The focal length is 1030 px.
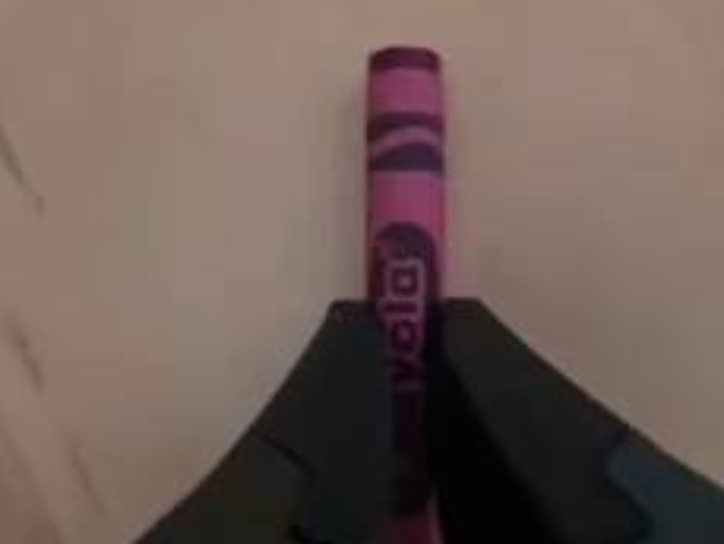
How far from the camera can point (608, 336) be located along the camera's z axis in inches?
4.37

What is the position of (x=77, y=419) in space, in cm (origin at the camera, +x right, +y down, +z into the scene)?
(-3.2, 1.6, 11.6)

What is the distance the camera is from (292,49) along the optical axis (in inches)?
4.60

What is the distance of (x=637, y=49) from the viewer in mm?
113

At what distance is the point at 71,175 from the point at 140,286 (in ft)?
0.052

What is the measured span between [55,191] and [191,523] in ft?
0.217

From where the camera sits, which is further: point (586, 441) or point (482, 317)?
point (482, 317)

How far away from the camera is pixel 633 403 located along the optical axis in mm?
110

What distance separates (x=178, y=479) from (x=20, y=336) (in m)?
0.025

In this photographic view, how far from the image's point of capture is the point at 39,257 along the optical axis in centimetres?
11.8

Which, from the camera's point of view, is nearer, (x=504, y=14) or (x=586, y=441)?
(x=586, y=441)

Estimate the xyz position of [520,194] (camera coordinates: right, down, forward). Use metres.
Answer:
(0.017, -0.009, 0.113)

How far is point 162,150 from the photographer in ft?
0.386

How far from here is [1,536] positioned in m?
0.116

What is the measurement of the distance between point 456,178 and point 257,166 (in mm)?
23

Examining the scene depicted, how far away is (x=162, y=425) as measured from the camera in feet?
0.379

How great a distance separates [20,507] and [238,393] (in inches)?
1.11

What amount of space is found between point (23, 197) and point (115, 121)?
0.014m

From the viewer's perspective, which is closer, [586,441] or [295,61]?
[586,441]

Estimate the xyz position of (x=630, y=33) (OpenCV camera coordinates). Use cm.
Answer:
(3.0, -2.7, 11.3)

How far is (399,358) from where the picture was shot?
0.326ft
